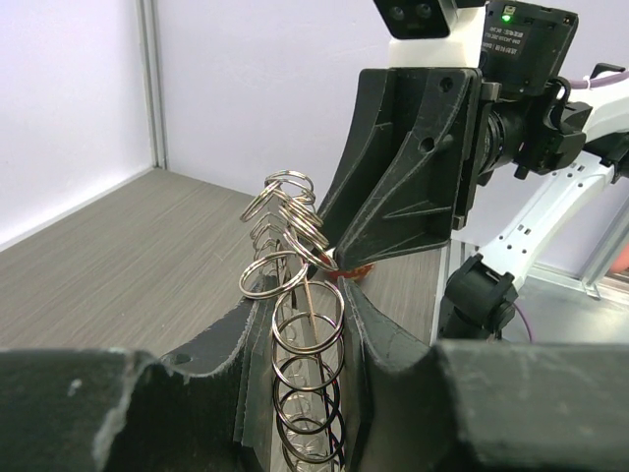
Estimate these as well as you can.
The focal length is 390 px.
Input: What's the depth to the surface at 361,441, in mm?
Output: 74
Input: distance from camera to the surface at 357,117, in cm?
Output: 23.8
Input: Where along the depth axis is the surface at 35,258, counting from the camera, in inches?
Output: 24.6
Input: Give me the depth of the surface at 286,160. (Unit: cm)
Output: 87.3
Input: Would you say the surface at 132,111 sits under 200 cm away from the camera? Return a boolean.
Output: True
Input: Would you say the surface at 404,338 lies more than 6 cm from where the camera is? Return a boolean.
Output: True
